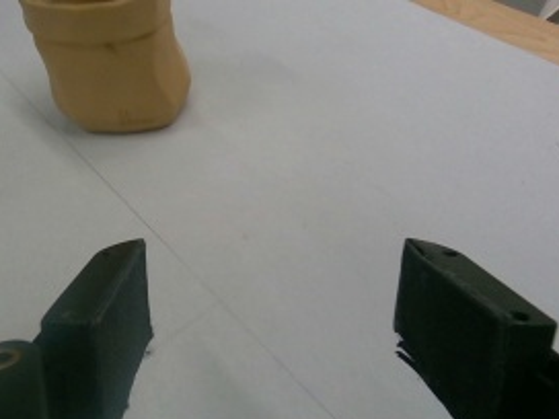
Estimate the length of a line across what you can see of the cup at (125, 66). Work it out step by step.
True span ≈ 7.9 cm
Edge pixels: (46, 66), (188, 66)
Span in pixels = 188 - 46 = 142 px
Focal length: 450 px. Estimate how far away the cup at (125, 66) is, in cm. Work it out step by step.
Depth = focal length × true span / span in pixels = 450 × 7.9 / 142 = 25.0 cm
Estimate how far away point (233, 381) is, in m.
0.18
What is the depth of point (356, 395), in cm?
17.8
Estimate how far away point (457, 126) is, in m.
0.27
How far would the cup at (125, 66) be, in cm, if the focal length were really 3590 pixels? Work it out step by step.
Depth = focal length × true span / span in pixels = 3590 × 7.9 / 142 = 199.7 cm
